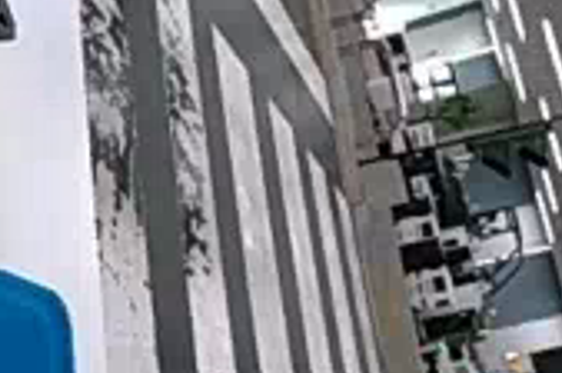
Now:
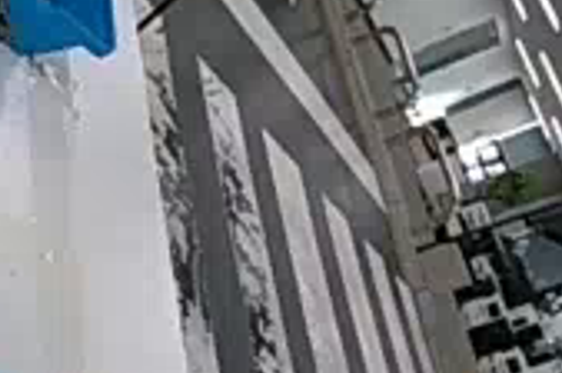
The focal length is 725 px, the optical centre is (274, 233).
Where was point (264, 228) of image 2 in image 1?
[206, 128]
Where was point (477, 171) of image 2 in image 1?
[427, 91]
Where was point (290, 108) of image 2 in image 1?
[244, 6]
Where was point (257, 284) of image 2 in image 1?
[194, 184]
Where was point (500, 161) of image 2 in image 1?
[451, 83]
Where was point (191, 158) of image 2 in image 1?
[135, 49]
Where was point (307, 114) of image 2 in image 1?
[261, 15]
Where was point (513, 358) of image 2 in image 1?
[440, 276]
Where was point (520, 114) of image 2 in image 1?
[476, 38]
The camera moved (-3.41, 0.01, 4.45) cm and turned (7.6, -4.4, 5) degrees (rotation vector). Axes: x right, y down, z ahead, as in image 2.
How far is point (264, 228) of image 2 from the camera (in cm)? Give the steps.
In image 1: (206, 128)
Lens distortion: small
With the camera's turn undone = (206, 128) rotated by (-7.6, 4.4, -5) degrees = (258, 229)
Disparity in x = 258 - 264 = -6 px, too small to triangulate
Estimated depth ≈ 354.3 cm
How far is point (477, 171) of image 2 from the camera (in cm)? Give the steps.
In image 1: (427, 91)
Lens distortion: small
With the camera's turn undone = (427, 91) rotated by (-7.6, 4.4, -5) degrees = (474, 172)
Disparity in x = 474 - 477 = -3 px, too small to triangulate
Estimated depth ≈ 781.6 cm
